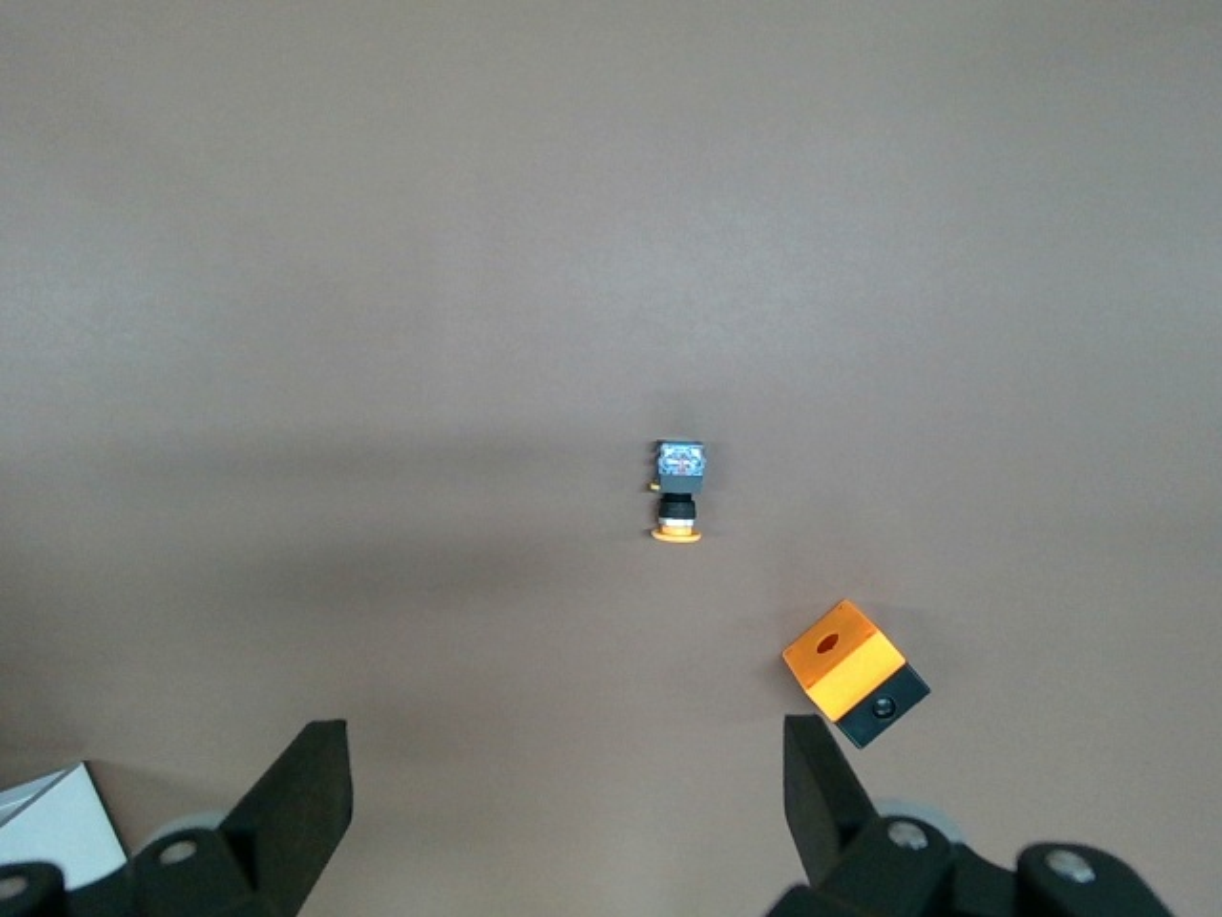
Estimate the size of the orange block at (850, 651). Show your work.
Actual span ≈ 7.1 cm
Edge pixels: (804, 691), (877, 629)
Span in pixels = sqrt((877 - 804)^2 + (691 - 629)^2) = 96 px
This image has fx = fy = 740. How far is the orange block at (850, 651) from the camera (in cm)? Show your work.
Depth = focal length * actual span / span in pixels = 740 * 7.1 / 96 = 54.7 cm
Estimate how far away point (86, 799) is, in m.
0.597
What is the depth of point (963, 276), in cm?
57.3
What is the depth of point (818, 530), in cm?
60.1
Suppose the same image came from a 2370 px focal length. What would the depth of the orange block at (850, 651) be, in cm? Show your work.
Depth = focal length * actual span / span in pixels = 2370 * 7.1 / 96 = 175.3 cm
